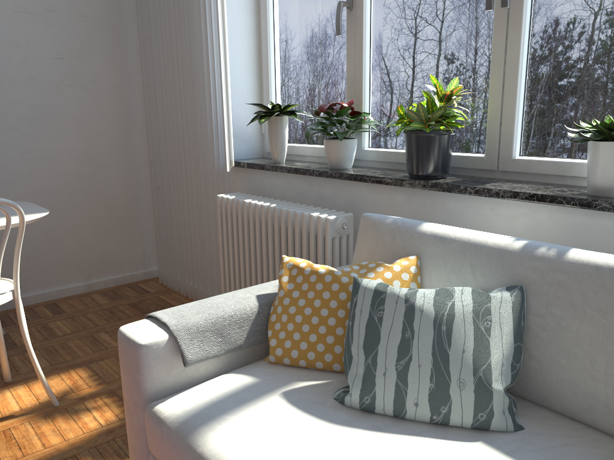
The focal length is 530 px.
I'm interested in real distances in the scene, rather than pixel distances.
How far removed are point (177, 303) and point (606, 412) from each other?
2.68 meters

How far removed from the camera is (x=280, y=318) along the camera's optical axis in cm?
161

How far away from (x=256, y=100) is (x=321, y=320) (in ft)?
6.06

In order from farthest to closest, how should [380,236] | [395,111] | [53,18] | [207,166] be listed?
1. [53,18]
2. [207,166]
3. [395,111]
4. [380,236]

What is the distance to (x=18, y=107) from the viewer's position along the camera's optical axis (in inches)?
127

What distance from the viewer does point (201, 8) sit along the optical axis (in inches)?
111

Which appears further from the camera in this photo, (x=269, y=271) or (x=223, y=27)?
(x=223, y=27)

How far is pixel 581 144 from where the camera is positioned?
5.90ft

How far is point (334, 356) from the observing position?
151cm

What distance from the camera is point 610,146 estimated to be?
1505 millimetres

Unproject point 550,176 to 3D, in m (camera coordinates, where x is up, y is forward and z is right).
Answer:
(0.22, 1.87, 0.86)

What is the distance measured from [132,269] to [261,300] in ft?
8.13

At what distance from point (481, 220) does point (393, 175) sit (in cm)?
44

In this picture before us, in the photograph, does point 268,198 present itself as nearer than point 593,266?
No

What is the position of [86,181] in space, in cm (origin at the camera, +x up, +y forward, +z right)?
(39, 357, -148)

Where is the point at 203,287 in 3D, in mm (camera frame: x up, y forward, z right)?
(-304, 3330, -648)

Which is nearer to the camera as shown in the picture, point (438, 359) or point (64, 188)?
point (438, 359)

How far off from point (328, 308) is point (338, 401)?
286 mm

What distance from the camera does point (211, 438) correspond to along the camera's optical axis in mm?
1261

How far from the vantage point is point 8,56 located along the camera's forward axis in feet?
10.4

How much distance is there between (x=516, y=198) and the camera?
5.58 feet

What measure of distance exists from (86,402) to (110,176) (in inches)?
72.7

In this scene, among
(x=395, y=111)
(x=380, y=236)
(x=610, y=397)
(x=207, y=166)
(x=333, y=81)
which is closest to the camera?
(x=610, y=397)
